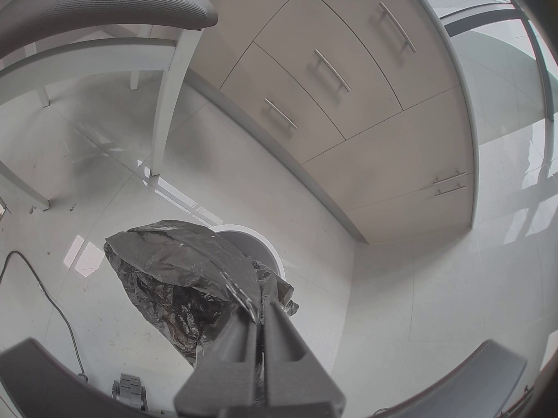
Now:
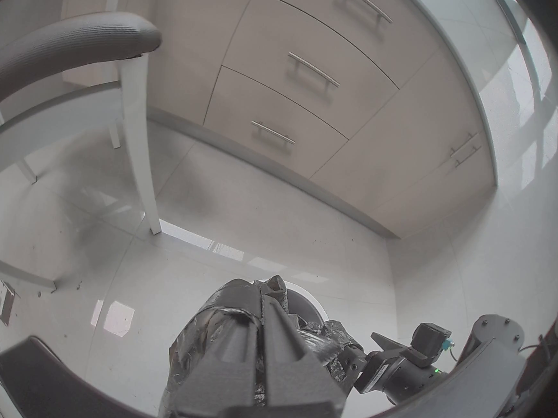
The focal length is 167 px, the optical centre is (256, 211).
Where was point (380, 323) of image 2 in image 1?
[330, 312]
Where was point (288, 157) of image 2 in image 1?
[288, 140]
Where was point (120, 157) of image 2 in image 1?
[134, 99]
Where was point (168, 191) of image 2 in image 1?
[173, 141]
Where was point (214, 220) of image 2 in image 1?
[208, 177]
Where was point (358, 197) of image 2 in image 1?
[340, 193]
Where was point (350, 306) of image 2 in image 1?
[307, 286]
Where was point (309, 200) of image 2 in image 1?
[296, 184]
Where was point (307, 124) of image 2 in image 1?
[312, 115]
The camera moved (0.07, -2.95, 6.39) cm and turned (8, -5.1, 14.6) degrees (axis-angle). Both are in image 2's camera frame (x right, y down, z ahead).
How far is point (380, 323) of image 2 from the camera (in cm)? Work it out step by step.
In image 1: (330, 312)
Lens distortion: too large to triangulate
Depth by eye ≈ 60.7 cm
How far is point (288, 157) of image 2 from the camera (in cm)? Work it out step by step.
In image 1: (288, 140)
Lens distortion: small
Without the rotation = (288, 140) rotated by (-8, 5.1, -14.6) degrees = (286, 158)
Parallax in x = 286 − 288 = -2 px, too small to triangulate
Depth by eye ≈ 58.7 cm
